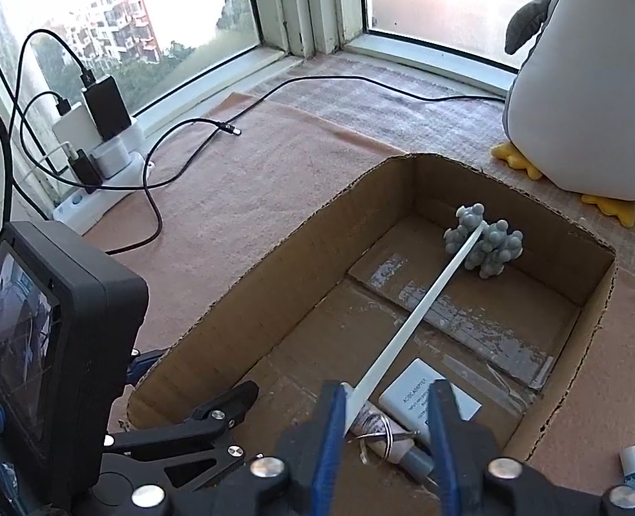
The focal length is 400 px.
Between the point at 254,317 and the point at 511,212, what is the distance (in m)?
0.179

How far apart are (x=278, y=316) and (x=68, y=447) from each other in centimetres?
16.8

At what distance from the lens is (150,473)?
135mm

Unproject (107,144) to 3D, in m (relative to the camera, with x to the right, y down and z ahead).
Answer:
(-0.235, -0.126, 0.386)

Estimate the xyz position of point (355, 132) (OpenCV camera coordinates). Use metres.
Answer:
(0.036, -0.131, 0.401)

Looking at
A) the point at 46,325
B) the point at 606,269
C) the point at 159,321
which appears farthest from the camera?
the point at 159,321

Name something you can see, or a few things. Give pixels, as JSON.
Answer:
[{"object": "key ring", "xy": [374, 429]}]

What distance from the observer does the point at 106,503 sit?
11.1 cm

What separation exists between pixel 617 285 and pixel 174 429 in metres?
0.311

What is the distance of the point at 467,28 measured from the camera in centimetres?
42.7

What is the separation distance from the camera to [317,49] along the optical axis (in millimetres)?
554

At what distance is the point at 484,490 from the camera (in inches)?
2.60

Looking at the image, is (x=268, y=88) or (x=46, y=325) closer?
(x=46, y=325)

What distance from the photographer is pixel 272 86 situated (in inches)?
20.05

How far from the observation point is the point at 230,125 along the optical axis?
18.06 inches

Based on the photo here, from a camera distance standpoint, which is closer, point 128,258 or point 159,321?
point 159,321

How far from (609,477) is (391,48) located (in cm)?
55.2

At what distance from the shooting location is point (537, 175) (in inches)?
12.71
